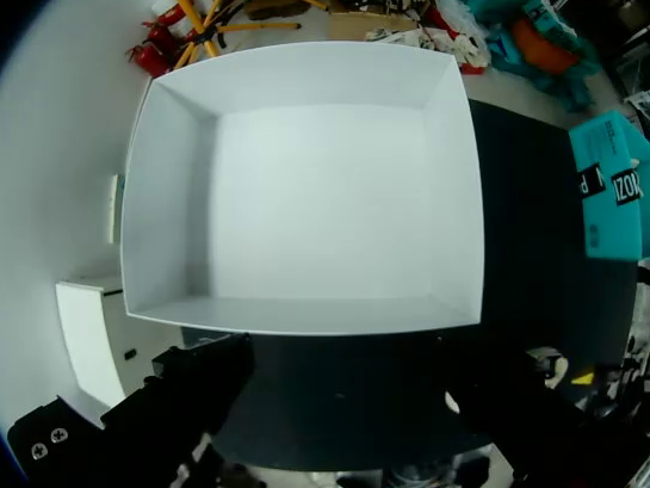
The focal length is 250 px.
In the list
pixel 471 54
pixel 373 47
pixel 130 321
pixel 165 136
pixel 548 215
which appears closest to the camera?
pixel 373 47

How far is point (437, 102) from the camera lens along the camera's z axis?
27.1 centimetres

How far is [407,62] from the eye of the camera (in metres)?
0.23

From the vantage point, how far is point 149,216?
0.881ft

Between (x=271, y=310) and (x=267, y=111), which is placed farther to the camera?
(x=267, y=111)

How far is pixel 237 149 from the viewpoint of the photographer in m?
0.35

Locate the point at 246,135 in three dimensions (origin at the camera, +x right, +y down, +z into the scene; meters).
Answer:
(-0.124, -0.168, 0.353)

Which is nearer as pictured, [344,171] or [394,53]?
[394,53]

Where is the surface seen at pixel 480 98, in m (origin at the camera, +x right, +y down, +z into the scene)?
(0.862, -0.842, 1.058)

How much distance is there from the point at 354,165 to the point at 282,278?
18.9 centimetres

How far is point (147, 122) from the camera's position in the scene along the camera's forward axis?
0.23 metres

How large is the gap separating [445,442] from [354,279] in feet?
1.23

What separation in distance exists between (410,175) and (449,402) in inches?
14.94

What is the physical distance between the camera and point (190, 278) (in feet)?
1.17

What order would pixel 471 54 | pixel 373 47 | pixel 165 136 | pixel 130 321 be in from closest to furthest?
pixel 373 47
pixel 165 136
pixel 130 321
pixel 471 54

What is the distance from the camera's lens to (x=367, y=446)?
33.8 centimetres

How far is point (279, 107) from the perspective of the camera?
0.35 m

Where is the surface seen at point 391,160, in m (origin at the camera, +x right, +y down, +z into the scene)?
(0.094, -0.121, 0.340)

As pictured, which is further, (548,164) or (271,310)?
(548,164)

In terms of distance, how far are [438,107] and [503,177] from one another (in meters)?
0.17

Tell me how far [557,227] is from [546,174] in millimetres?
102

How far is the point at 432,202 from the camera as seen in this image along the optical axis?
325mm

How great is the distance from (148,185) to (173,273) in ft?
0.44
